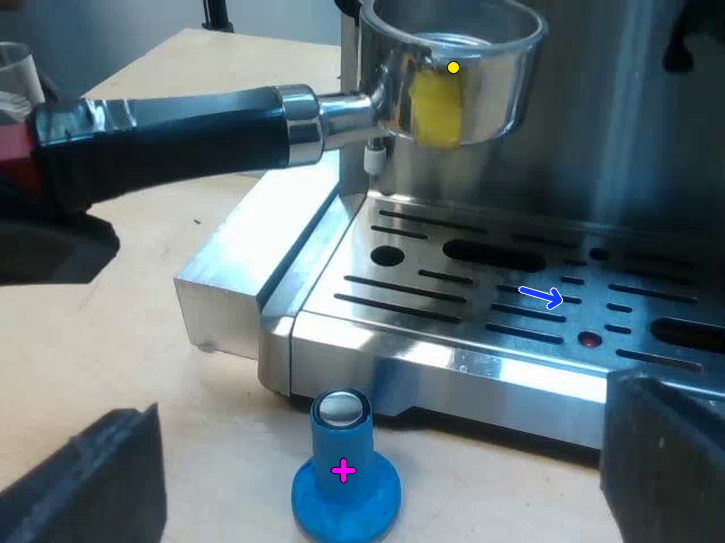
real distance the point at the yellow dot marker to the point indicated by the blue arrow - 17.9 cm
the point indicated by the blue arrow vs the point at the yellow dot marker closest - the point at the yellow dot marker
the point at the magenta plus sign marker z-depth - 29.1 cm
